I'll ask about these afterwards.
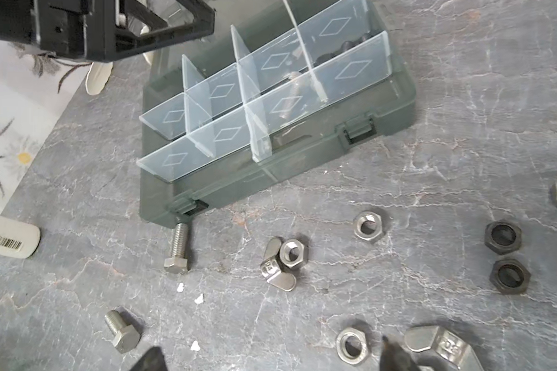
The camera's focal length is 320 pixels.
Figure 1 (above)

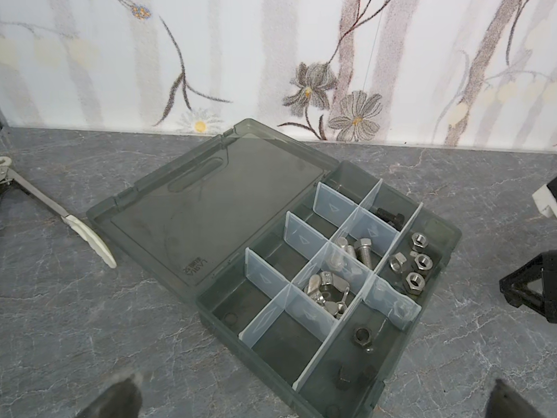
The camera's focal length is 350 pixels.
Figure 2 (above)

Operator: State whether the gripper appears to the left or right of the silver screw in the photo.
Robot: left
